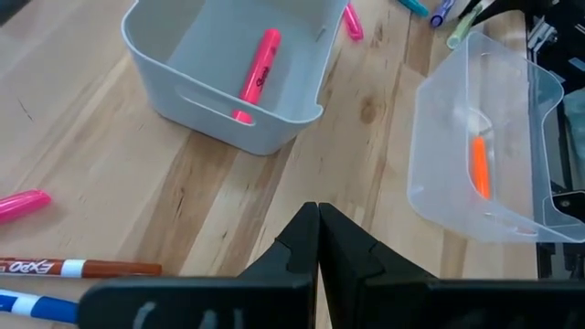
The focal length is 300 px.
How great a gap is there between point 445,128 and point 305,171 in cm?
13.7

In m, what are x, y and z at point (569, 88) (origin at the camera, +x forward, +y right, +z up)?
(0.635, 0.596, 0.173)

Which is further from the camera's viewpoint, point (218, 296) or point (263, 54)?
point (263, 54)

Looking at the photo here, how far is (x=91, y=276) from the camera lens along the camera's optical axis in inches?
7.43

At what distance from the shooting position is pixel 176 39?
10.59 inches

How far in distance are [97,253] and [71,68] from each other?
0.491 ft

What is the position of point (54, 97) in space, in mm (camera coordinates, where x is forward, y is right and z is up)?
(225, -184, 54)

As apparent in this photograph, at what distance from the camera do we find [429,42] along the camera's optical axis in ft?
1.34

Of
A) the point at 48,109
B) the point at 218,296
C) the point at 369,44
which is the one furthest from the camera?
the point at 369,44

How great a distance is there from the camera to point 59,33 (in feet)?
0.79

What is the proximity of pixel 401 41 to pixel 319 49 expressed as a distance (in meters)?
0.15

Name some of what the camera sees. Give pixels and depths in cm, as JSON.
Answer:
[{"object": "grey bin", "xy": [220, 113], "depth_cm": 21.2}]

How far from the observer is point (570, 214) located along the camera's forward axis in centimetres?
32.5

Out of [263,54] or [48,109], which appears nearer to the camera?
[48,109]

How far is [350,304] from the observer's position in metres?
0.07

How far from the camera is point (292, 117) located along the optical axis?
0.28 metres

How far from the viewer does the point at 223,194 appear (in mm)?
243

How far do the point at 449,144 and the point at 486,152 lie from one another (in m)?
0.15
